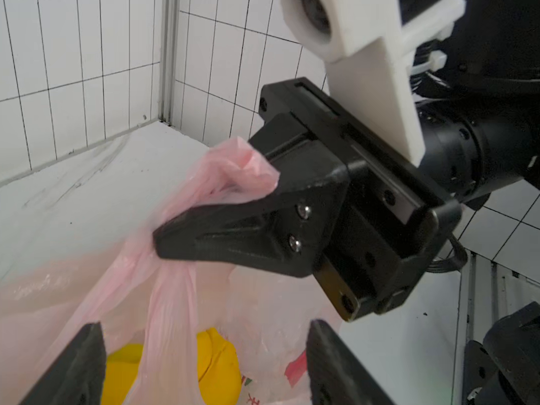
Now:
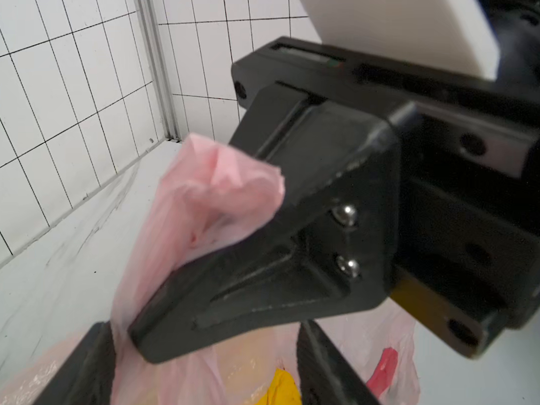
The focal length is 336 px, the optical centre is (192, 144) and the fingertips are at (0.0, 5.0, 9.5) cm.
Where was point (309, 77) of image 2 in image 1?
[313, 118]
